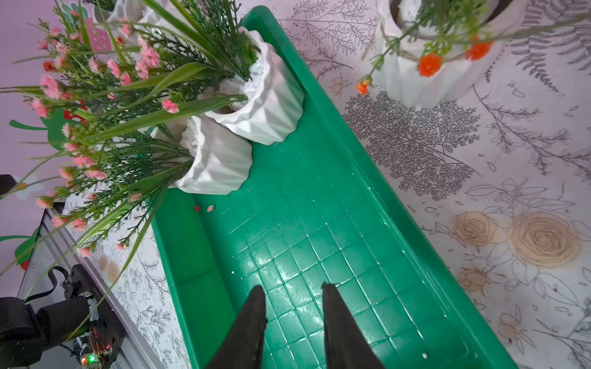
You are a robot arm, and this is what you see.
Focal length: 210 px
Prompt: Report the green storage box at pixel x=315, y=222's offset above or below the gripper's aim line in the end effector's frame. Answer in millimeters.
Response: Move the gripper 54 mm down.

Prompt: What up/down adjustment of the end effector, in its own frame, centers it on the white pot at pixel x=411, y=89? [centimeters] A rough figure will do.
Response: You'd move 7 cm up.

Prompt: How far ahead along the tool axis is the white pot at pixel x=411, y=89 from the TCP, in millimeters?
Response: 123 mm.

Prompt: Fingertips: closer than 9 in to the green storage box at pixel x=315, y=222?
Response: yes

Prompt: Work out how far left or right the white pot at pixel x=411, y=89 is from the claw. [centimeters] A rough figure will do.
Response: My estimate is 10 cm right.

